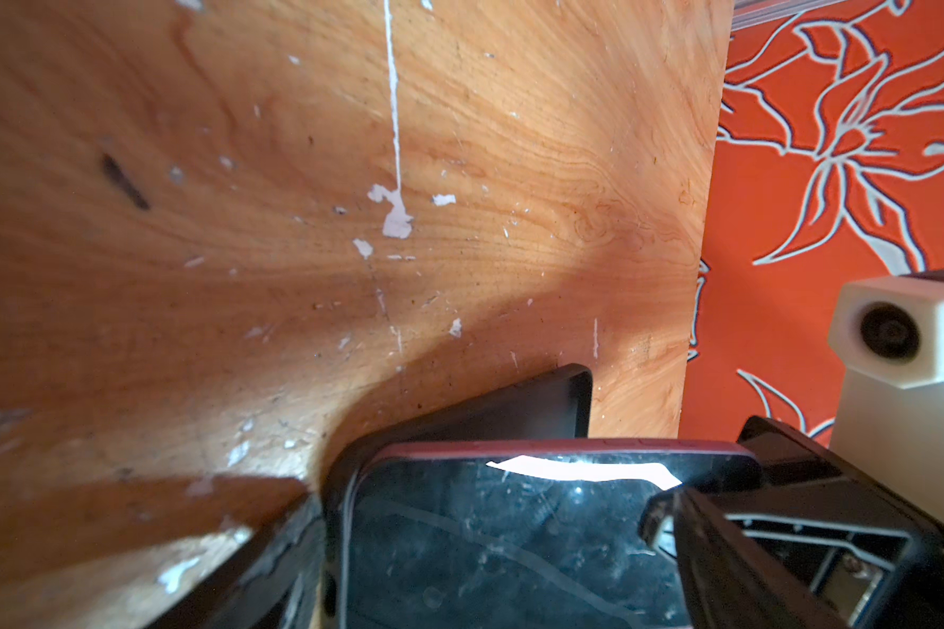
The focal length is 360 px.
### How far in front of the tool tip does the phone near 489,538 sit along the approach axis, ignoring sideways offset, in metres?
0.007 metres

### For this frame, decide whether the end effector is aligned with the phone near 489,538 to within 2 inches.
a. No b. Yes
b

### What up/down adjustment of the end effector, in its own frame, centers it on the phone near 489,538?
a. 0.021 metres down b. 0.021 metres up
a

